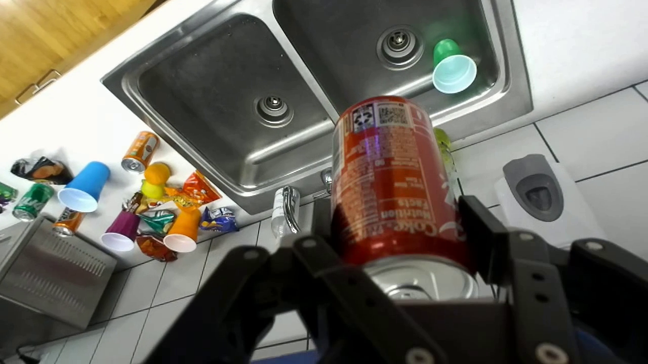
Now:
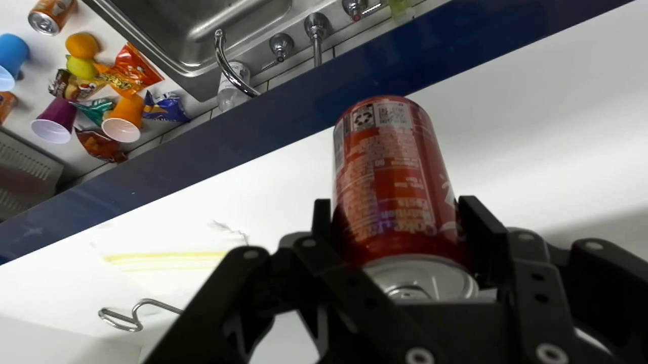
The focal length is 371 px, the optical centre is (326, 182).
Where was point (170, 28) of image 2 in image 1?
[231, 152]
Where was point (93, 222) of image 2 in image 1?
out of view
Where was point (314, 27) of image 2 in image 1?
hidden
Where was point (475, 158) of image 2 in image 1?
out of view
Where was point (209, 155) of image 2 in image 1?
out of view
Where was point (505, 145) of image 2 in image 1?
out of view
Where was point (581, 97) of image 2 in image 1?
out of view
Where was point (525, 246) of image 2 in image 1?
on the gripper
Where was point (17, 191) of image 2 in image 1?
[77, 288]
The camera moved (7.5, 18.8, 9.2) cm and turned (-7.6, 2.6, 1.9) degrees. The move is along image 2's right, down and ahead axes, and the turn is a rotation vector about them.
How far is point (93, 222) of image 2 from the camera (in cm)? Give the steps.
Same point in image 1: out of view, so can't triangulate
Depth ≈ 33.9 cm
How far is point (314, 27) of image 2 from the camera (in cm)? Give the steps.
Same point in image 1: hidden, so can't triangulate
Depth ≈ 88.0 cm
